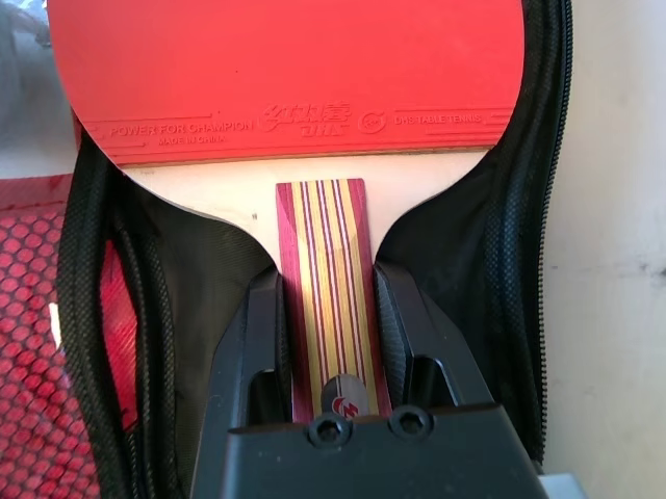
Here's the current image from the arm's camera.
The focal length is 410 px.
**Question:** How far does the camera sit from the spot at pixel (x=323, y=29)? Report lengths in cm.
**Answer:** 11.9 centimetres

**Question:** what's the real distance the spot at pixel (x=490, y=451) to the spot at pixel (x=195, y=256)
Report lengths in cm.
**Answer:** 10.4 centimetres

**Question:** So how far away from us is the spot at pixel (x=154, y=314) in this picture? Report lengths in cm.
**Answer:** 13.0 centimetres

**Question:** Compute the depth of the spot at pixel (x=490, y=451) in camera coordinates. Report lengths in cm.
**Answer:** 6.1 centimetres

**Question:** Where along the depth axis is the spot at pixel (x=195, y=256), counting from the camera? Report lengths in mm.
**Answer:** 135 millimetres

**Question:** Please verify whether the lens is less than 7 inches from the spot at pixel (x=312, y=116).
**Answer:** yes

